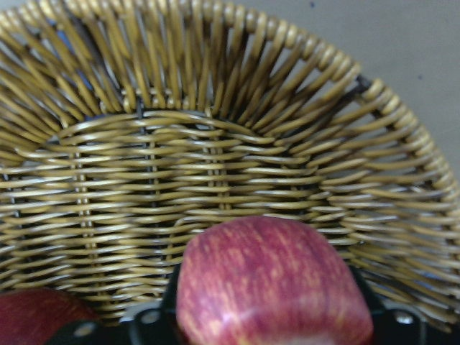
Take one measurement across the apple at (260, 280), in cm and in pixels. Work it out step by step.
Real size: about 5.9 cm
Opposite edges: (178, 280), (353, 280)
Size in pixels = 353 - 178 = 175 px
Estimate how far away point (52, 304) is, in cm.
14.8
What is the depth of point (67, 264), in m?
0.171
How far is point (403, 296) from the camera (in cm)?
15.8
